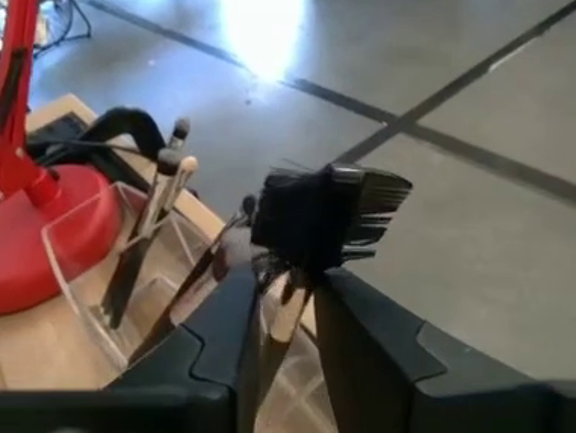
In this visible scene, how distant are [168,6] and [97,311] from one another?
3556 millimetres

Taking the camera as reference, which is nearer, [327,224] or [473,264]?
[327,224]

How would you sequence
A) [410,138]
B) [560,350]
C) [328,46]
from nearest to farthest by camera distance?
[560,350] < [410,138] < [328,46]

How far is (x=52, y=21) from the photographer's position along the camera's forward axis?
10.575 feet

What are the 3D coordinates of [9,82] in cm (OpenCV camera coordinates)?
(-20.2, -9.7, 33.7)

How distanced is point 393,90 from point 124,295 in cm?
188.5

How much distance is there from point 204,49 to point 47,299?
102.34 inches

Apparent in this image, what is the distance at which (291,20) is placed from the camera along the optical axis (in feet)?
9.083

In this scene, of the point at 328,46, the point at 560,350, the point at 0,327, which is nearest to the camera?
the point at 0,327

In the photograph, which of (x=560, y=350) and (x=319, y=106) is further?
(x=319, y=106)

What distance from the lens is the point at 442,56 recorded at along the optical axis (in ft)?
6.981

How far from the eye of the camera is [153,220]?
0.256 m

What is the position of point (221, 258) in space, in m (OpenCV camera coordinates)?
(-0.027, 0.016, 0.194)

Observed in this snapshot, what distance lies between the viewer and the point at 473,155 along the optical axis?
163.8 cm

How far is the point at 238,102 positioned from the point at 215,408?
7.332 ft

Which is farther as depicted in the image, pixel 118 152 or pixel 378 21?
pixel 378 21

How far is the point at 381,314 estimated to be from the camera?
0.263ft

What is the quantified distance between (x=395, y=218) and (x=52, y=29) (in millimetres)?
2883

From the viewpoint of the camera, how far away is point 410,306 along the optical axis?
1276mm

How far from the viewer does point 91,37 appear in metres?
3.284

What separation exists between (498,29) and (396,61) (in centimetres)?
46.7

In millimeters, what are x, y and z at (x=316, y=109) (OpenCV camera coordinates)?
(113, -439, 2030)

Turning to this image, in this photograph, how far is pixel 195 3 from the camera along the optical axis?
3.325 meters
